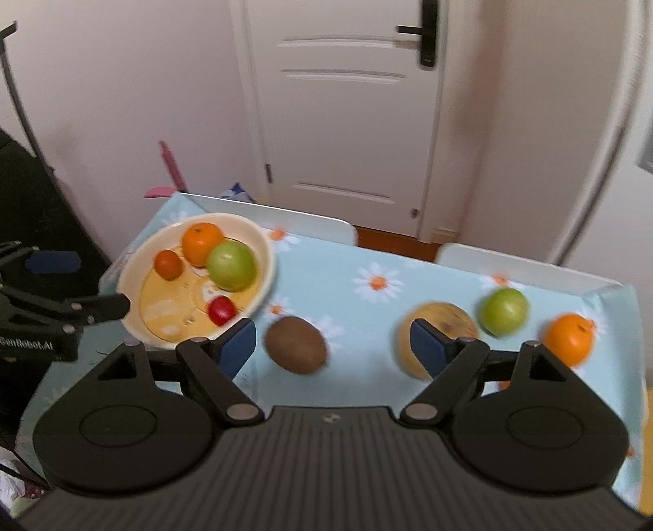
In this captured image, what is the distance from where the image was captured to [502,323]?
25.7cm

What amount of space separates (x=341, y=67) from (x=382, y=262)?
93.7cm

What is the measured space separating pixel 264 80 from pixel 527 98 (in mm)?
999

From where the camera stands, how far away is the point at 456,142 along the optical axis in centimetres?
103.9

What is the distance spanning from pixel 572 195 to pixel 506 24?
720 mm

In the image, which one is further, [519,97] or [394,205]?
[394,205]

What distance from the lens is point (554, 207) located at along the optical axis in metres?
0.367

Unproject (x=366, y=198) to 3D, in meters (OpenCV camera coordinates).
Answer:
(0.168, -0.252, 1.385)

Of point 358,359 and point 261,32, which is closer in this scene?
point 358,359

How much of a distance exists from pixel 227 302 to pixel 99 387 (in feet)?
0.792

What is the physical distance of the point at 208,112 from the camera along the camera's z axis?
3.303ft

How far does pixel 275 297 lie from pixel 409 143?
0.994 m

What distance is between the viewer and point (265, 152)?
1.373m

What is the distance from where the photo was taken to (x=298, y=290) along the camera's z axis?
335 mm

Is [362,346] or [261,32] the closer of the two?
[362,346]

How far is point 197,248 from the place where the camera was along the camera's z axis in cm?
33.0

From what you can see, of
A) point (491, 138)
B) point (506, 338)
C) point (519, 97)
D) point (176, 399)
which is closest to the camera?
point (176, 399)

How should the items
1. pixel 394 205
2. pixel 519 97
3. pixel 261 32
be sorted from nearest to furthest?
pixel 519 97, pixel 261 32, pixel 394 205

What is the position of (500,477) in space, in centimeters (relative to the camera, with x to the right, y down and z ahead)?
(2.9, 3.8, 3.5)

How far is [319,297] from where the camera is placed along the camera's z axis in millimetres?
327

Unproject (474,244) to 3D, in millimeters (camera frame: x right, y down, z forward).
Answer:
(500, -33, 976)

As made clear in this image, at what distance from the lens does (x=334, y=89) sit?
1052 millimetres

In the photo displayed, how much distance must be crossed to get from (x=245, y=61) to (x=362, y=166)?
68.2 centimetres
